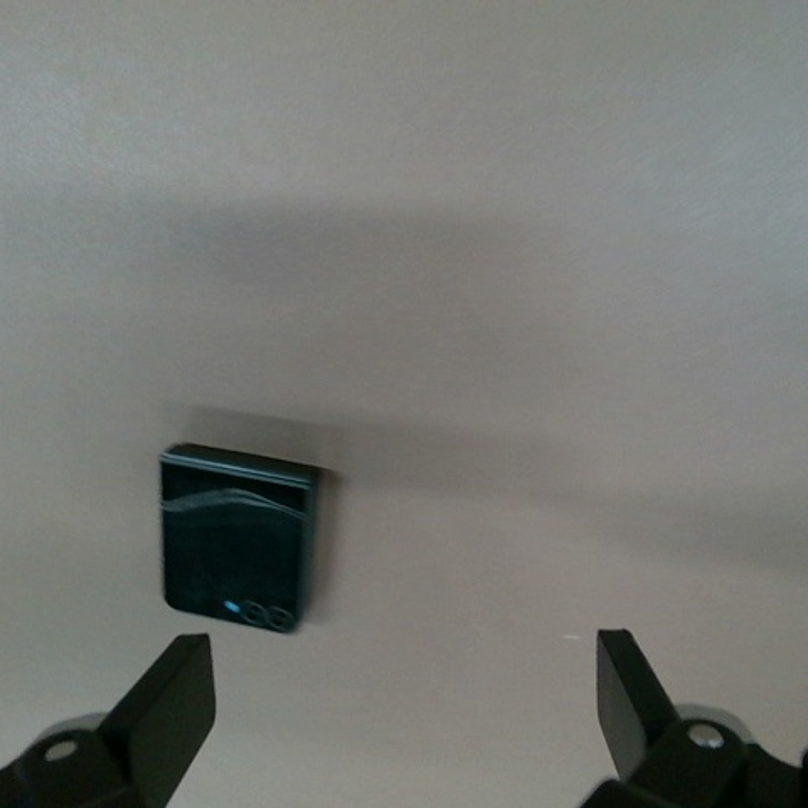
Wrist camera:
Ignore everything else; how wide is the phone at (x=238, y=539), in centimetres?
7.2 cm

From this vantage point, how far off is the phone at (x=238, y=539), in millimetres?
298 mm

